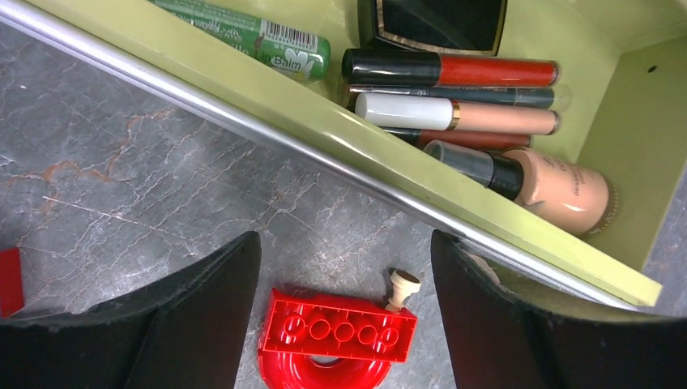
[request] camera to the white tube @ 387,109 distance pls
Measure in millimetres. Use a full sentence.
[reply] The scene depth at the white tube @ 387,109 is 138 mm.
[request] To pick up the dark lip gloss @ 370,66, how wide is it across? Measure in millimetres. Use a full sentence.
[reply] To fit around the dark lip gloss @ 370,66, the fingers should spread 12 mm.
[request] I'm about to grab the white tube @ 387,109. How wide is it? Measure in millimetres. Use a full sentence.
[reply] The physical width of the white tube @ 387,109 comes out to 13 mm.
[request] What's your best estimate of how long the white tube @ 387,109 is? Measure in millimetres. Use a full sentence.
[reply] The span of the white tube @ 387,109 along its longest direction is 41 mm.
